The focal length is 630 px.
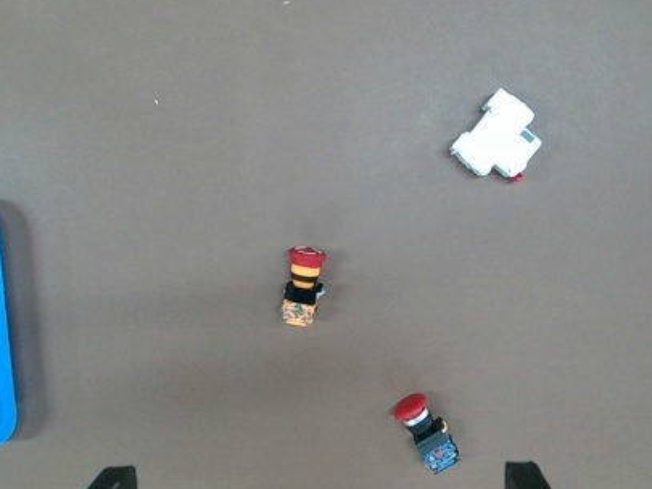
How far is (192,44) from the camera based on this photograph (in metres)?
0.645

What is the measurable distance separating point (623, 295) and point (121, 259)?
53.1 centimetres

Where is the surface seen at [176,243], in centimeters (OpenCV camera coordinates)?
(-15.7, -0.1, 66.8)

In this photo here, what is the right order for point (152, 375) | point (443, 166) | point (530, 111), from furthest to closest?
point (152, 375), point (443, 166), point (530, 111)

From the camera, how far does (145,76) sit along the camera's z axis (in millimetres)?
652

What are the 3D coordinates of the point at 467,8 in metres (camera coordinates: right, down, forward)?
(0.143, -0.237, 0.618)

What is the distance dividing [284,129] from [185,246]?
0.529ft

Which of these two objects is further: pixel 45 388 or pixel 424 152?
pixel 45 388

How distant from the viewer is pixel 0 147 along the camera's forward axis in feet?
2.209

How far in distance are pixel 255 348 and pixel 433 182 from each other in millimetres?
258

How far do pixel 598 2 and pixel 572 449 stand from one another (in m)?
0.467

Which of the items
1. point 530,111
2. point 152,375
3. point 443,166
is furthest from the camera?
point 152,375

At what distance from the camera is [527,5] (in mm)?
613

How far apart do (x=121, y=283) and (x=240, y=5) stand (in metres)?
0.316

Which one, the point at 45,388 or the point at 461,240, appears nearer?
the point at 461,240

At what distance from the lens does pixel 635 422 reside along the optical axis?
2.114 feet

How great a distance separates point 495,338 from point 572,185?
178mm

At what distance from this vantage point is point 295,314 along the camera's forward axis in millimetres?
638

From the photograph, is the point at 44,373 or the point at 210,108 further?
the point at 44,373

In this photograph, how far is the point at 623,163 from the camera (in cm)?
61.9

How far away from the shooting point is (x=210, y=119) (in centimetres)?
65.1

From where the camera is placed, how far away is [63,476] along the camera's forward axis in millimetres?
706

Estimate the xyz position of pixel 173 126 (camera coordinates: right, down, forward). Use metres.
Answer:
(-0.157, -0.122, 0.655)
